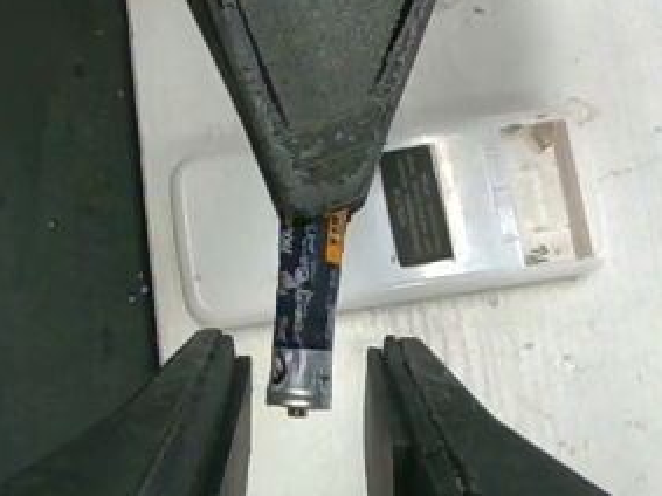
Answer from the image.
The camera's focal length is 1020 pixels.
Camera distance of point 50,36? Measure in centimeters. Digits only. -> 33.5
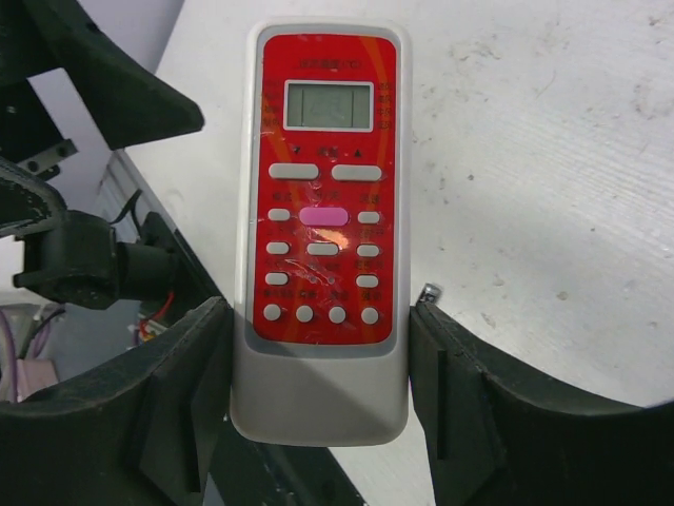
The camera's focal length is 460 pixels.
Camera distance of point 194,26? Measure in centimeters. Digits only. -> 59.8
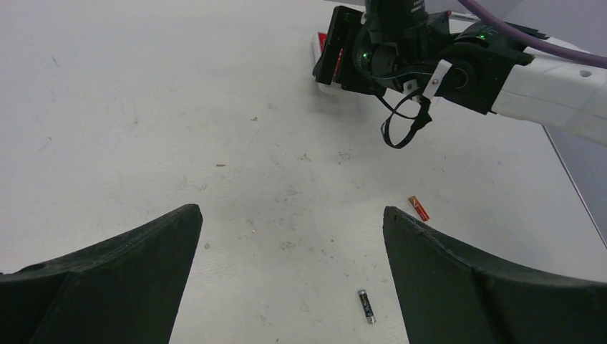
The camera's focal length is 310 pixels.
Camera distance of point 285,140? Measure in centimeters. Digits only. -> 47.2
